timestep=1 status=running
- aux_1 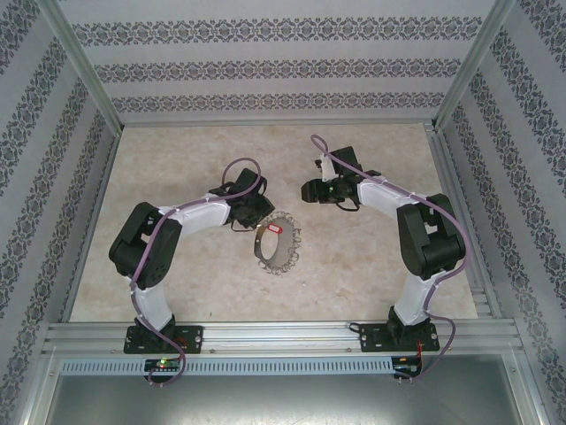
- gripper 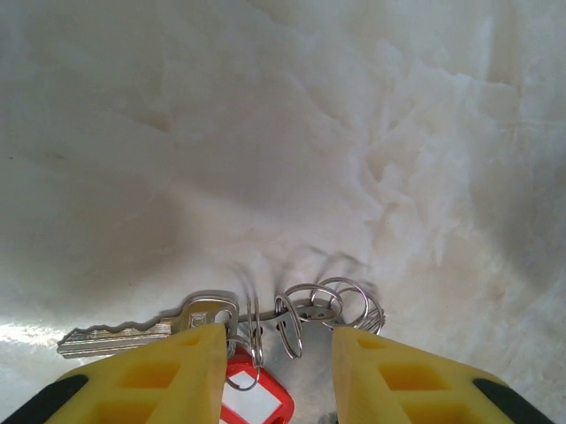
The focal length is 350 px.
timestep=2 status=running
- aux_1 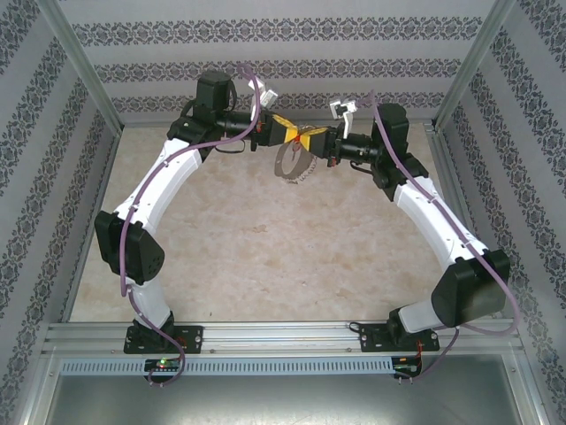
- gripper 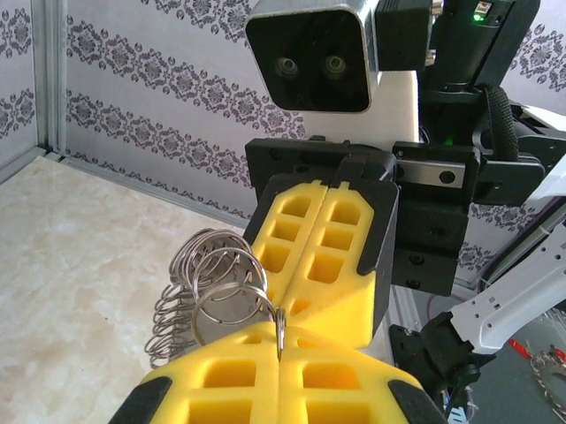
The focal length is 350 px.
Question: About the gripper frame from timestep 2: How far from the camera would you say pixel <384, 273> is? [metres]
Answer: about 0.123 m

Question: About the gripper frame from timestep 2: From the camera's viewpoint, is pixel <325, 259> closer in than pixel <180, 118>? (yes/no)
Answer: yes

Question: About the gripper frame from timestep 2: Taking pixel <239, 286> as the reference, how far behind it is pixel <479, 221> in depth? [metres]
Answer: about 0.646 m

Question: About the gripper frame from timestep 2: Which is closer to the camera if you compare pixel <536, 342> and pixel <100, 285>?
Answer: pixel <100, 285>

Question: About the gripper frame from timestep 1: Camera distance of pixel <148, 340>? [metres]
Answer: about 0.110 m

